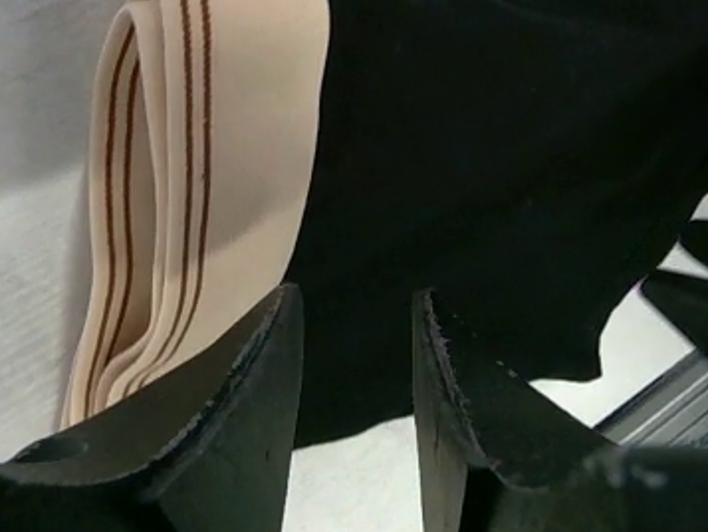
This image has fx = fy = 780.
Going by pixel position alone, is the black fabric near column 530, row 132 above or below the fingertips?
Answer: Above.
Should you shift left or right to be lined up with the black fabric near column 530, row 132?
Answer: Right.
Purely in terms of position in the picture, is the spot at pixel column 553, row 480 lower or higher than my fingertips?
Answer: Lower.
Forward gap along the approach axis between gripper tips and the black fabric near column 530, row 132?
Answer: Roughly 83 mm.
